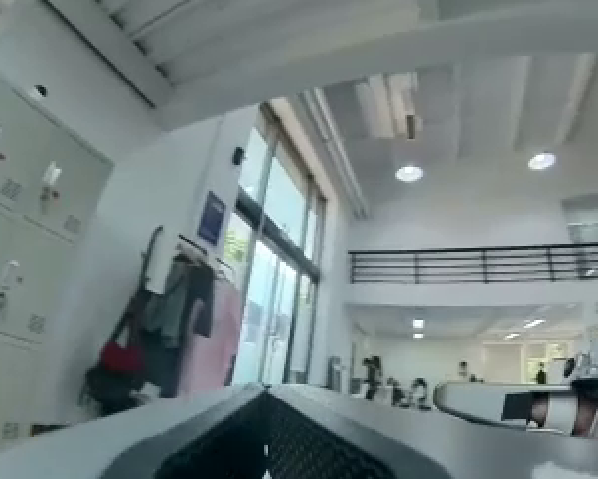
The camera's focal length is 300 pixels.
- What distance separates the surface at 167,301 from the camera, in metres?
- Approx. 1.796 metres.
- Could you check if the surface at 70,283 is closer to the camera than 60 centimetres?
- No.
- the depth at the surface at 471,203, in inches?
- Approx. 276.8 inches.
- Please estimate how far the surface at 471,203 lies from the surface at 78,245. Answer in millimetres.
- Approx. 7979 millimetres.
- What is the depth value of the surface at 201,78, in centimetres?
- Approx. 196.0 centimetres.
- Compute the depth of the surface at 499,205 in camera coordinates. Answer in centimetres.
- Approx. 674.3 centimetres.
